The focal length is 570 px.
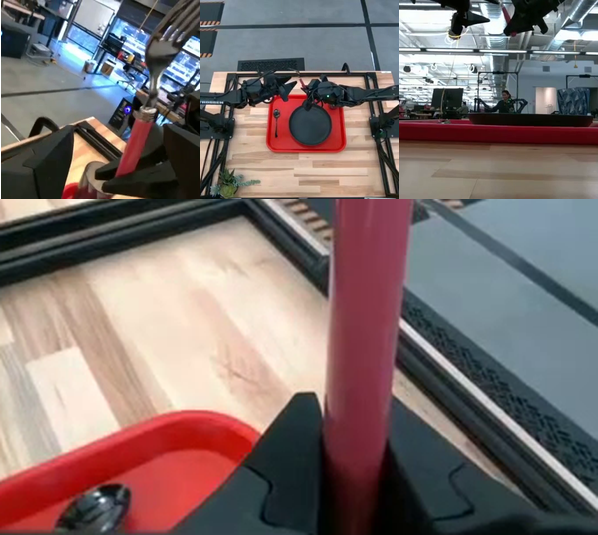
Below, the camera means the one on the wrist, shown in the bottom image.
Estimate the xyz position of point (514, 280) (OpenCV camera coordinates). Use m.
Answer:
(0.791, -0.320, 2.116)

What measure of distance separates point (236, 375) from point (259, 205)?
24.2 centimetres

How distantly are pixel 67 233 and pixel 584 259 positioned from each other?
2211 millimetres

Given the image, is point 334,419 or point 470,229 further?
point 470,229

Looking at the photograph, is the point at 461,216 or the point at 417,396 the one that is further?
the point at 461,216

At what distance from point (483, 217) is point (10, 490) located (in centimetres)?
239.8

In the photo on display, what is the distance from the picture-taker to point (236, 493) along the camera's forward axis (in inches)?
2.69

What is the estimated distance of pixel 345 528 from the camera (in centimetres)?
8.6

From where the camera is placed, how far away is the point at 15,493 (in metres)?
0.36

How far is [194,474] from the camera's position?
408 mm

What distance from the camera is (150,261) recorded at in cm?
56.6

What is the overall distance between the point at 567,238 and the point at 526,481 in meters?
2.27

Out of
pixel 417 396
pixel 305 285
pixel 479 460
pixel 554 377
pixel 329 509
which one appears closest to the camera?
pixel 329 509

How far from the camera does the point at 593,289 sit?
2150mm

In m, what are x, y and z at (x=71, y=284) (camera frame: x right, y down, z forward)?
(-0.218, -0.079, 0.533)

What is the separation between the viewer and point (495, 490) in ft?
0.23

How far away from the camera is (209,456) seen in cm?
41.8

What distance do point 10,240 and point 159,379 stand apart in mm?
231

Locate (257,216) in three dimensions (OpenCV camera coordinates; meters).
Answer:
(-0.046, -0.168, 0.622)

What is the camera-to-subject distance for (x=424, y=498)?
67mm

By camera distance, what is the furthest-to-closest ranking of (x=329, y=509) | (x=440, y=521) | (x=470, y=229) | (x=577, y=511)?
(x=470, y=229), (x=577, y=511), (x=329, y=509), (x=440, y=521)

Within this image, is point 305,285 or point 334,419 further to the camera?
point 305,285

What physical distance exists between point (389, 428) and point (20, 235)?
56.2 centimetres
